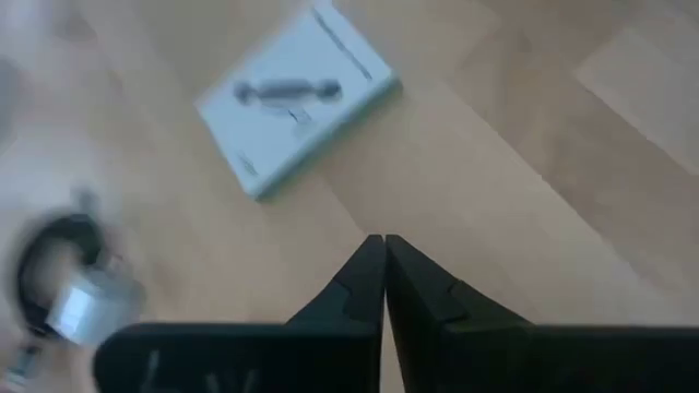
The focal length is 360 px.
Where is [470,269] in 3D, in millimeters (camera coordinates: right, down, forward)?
(61, 37, 180)

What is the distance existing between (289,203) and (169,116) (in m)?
0.13

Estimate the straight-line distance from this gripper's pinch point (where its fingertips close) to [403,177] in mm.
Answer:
98

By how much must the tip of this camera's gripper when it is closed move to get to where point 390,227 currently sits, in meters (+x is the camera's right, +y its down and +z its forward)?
(0.012, -0.001, 0.089)

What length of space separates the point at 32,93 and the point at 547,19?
1.431 ft

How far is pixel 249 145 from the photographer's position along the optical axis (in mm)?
225

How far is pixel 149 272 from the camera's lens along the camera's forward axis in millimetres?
249

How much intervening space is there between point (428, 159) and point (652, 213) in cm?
10.4

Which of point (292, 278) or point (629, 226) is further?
point (292, 278)

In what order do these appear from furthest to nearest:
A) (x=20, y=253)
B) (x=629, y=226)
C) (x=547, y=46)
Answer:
(x=20, y=253) → (x=547, y=46) → (x=629, y=226)

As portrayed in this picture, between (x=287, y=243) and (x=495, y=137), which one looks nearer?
(x=495, y=137)

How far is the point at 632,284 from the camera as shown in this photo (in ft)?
0.51

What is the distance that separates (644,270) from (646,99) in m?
0.08

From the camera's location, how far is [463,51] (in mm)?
203

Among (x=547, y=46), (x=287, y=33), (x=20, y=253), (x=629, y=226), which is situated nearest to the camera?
(x=629, y=226)

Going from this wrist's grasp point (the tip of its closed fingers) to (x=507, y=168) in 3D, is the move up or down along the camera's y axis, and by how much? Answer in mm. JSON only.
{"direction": "up", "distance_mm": 33}

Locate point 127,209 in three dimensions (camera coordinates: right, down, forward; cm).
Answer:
(-16.8, 0.9, 26.8)

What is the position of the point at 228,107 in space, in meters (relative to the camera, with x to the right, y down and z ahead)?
(-0.080, -0.059, 0.235)

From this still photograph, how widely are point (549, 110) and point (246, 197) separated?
0.604 ft

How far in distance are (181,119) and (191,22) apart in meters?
0.08

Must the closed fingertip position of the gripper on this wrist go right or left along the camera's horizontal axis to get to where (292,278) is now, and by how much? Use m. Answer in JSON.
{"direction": "left", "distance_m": 0.044}

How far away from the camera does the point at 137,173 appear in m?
0.27

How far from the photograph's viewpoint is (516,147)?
0.18m

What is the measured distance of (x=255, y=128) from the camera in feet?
0.74

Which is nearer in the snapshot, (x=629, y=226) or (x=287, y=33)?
(x=629, y=226)

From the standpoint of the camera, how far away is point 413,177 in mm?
199

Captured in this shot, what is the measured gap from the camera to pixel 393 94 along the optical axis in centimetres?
21.2
